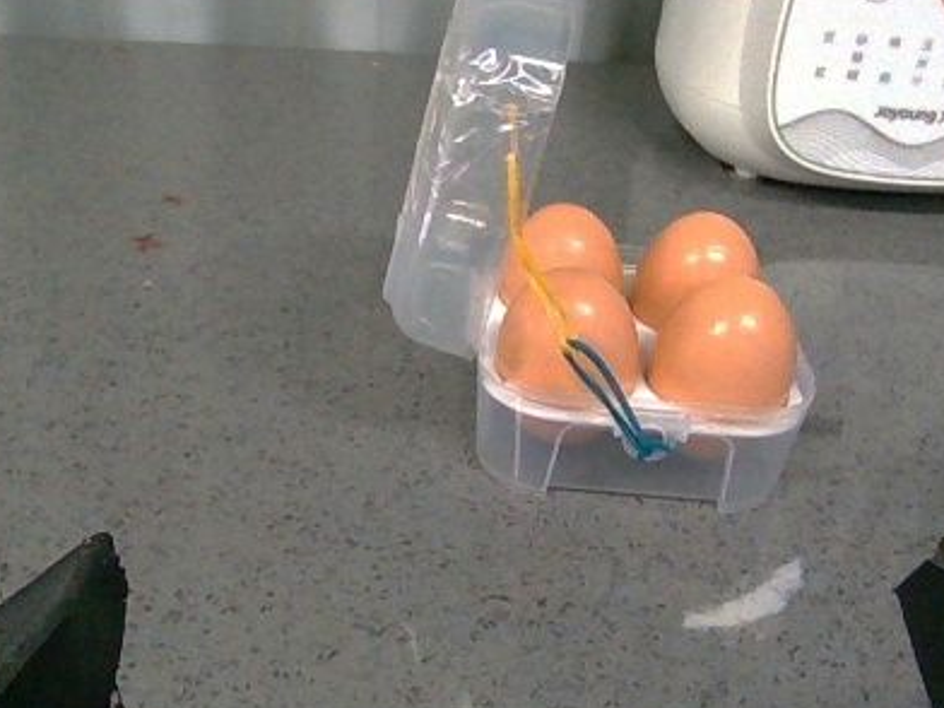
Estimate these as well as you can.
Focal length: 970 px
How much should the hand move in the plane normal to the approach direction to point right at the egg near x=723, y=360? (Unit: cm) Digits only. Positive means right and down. (7.2, 6.1)
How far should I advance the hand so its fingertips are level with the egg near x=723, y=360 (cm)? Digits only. 15.3
